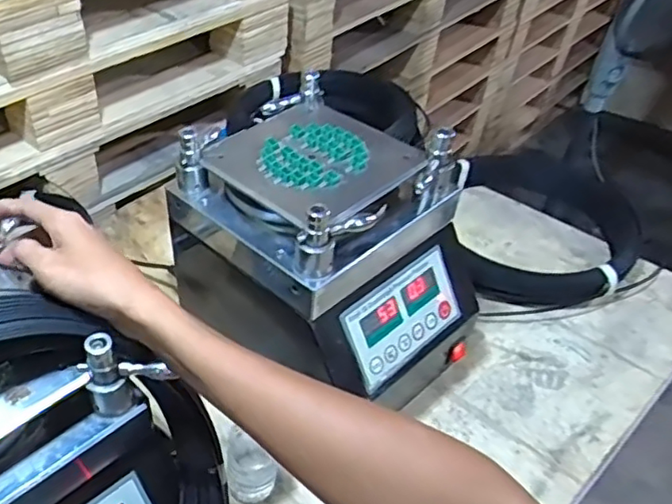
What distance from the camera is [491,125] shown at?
7.515 feet

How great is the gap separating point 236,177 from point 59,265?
229mm

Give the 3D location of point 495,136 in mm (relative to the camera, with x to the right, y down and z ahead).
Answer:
(530, -397, 2352)

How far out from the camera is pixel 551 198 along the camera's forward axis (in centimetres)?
111.4

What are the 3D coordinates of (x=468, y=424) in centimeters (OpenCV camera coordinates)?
(14.4, 19.7, 73.1)

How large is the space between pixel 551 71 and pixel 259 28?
4.972ft

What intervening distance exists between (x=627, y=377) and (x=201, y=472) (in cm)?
56.1

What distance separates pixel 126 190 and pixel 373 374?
0.67m

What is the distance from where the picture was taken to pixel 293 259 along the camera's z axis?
0.56 metres

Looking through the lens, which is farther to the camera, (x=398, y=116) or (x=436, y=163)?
(x=398, y=116)

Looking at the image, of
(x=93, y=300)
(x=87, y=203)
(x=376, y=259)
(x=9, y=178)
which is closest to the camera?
(x=93, y=300)

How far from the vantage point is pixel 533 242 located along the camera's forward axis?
97.5 centimetres

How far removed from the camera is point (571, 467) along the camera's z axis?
0.70 m

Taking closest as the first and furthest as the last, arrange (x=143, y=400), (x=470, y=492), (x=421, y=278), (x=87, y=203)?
(x=470, y=492), (x=143, y=400), (x=421, y=278), (x=87, y=203)

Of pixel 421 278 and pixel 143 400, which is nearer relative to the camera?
pixel 143 400

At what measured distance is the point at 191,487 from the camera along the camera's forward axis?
45.6 cm

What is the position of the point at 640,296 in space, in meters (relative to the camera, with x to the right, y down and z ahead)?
(0.388, 0.063, 0.907)

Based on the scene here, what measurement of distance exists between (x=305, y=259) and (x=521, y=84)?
6.587 feet

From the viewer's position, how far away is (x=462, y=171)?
104.3cm

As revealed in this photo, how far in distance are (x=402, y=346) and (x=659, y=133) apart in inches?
91.87

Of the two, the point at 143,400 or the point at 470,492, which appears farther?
the point at 143,400

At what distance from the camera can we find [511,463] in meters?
0.70

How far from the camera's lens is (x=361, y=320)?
609mm
